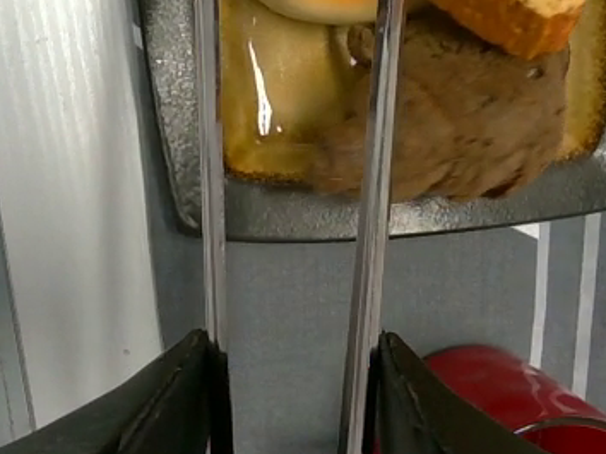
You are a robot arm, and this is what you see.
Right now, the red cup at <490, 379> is 0.137 m from the gripper tips.
